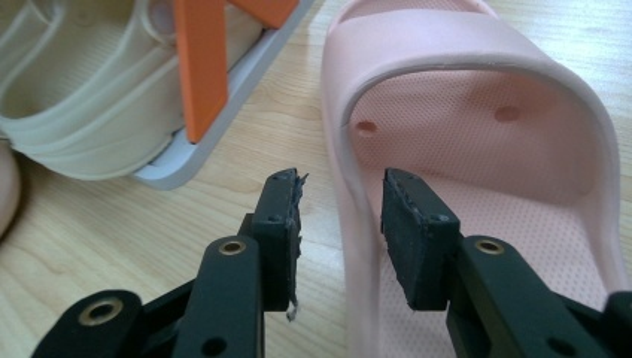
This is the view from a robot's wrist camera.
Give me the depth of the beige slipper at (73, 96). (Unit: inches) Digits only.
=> 6.2
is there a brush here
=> no
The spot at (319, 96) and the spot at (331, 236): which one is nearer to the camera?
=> spot at (331, 236)
